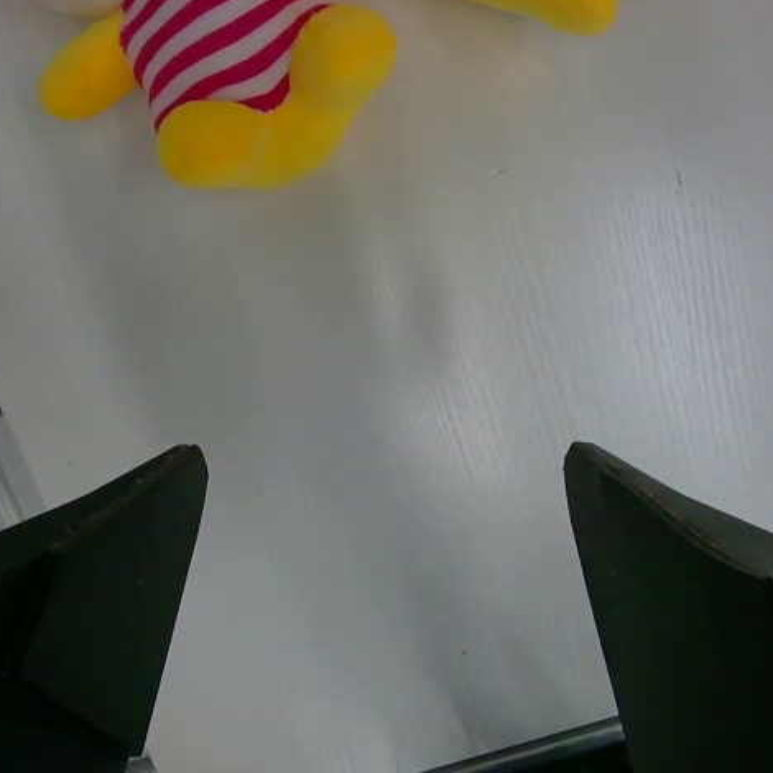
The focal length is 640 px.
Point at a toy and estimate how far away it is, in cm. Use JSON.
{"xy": [255, 74], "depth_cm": 23.0}
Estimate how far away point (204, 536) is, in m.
0.329
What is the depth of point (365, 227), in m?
0.303
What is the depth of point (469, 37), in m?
0.288
